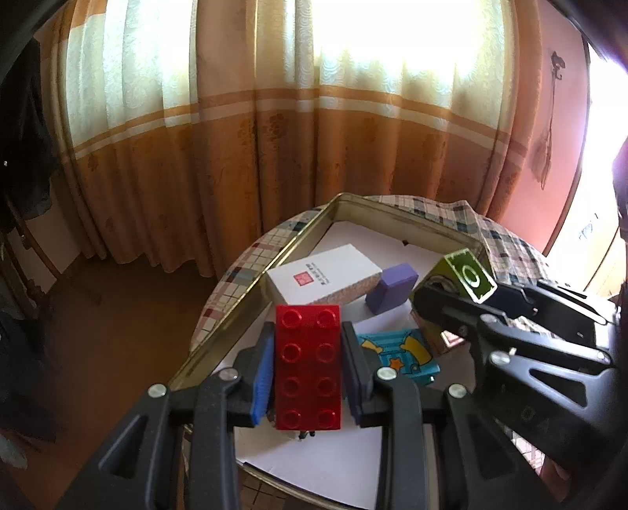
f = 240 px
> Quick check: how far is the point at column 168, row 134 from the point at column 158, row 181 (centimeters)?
22.0 cm
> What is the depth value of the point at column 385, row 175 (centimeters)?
59.4 cm
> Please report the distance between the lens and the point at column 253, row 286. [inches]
6.3 in
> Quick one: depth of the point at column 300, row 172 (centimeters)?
64.2 cm
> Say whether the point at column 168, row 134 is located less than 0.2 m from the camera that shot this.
no
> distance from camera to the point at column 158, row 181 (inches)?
29.2 in
